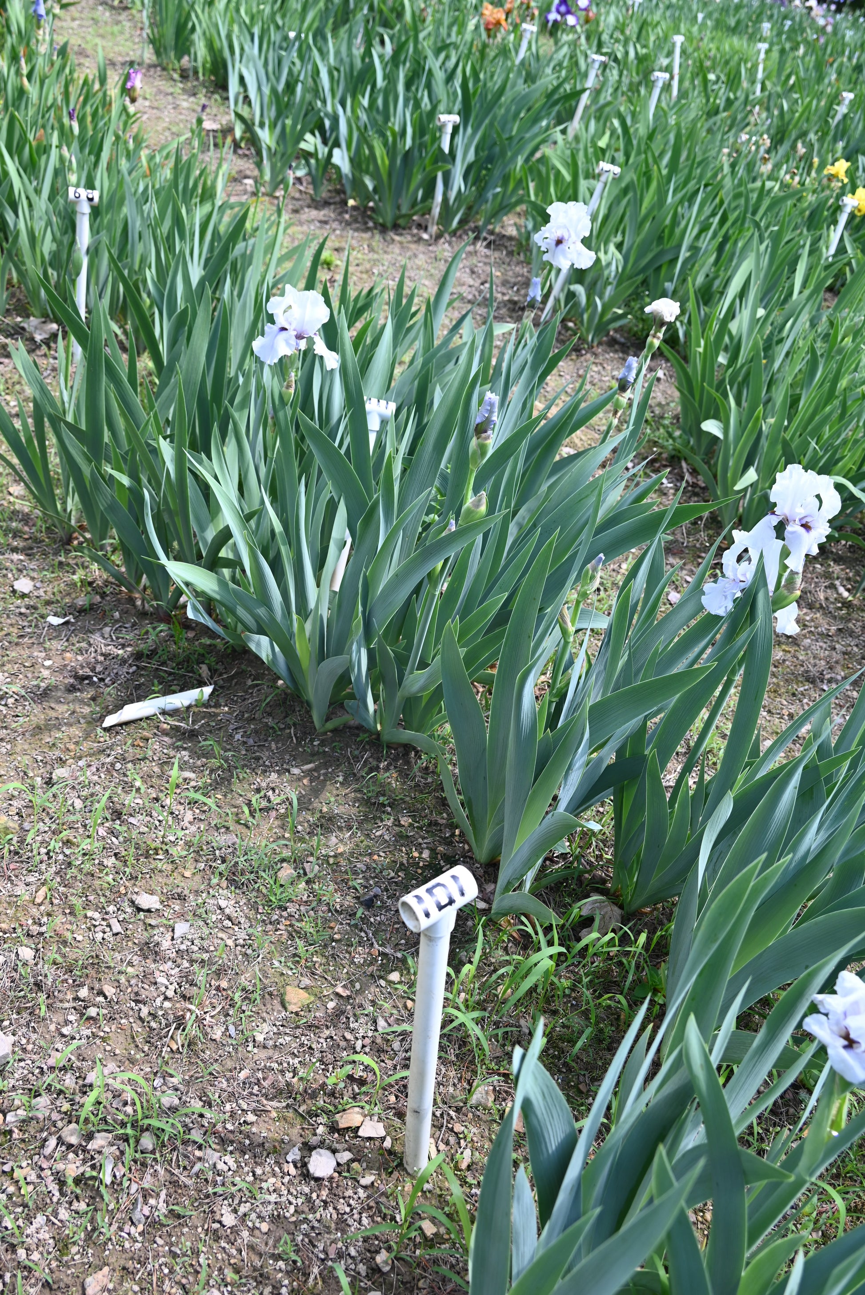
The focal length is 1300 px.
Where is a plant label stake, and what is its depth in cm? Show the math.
Pixel: (430, 996)
Opposite edges: (412, 1172), (443, 874)
Size in the image = √((443 - 412)² + (1172 - 874)²) = 300 px
Real size ≈ 28.0 cm
Depth = focal length × real size / size in the image = 1300 × 28.0 / 300 = 121.3 cm
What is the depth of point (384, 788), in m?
1.827
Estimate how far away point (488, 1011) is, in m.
1.555
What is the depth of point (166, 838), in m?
1.703
